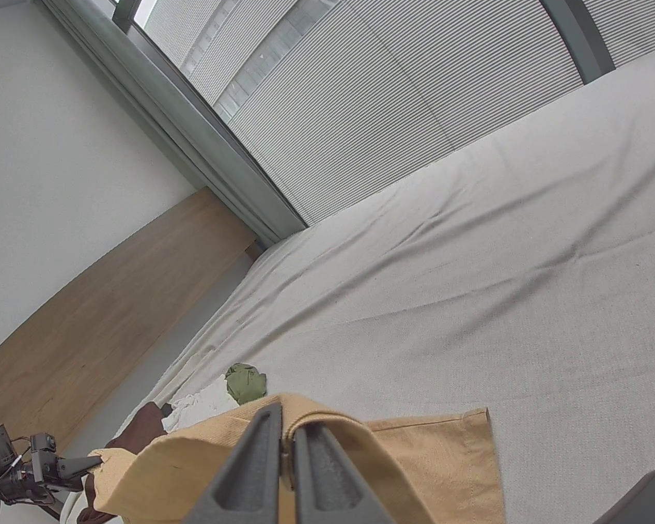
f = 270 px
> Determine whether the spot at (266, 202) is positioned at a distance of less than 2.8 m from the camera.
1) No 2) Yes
2
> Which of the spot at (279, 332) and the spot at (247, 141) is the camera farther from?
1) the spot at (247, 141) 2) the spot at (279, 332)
1
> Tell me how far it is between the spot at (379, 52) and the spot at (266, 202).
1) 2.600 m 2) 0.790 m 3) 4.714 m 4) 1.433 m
2
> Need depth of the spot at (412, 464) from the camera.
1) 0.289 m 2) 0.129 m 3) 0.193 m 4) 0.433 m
3
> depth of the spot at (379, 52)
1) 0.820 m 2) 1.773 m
1
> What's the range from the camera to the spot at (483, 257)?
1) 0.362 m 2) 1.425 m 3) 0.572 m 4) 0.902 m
1
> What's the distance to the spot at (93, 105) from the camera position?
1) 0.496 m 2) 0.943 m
2
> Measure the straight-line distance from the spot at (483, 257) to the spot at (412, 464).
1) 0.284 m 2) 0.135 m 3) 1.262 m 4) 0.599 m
1
